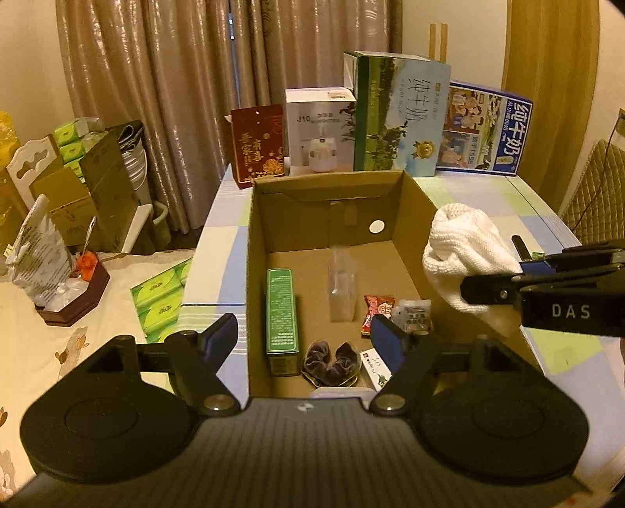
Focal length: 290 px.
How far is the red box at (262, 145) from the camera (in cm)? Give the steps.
Real size ≈ 10.4 cm
Opposite edges: (233, 147), (284, 145)
Size in the image = √((284 − 233)² + (147 − 145)²) = 51 px
Depth = focal length × real size / size in the image = 290 × 10.4 / 51 = 59.1 cm
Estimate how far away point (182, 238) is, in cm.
170.4
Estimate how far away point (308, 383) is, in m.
0.292
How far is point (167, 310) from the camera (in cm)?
59.2
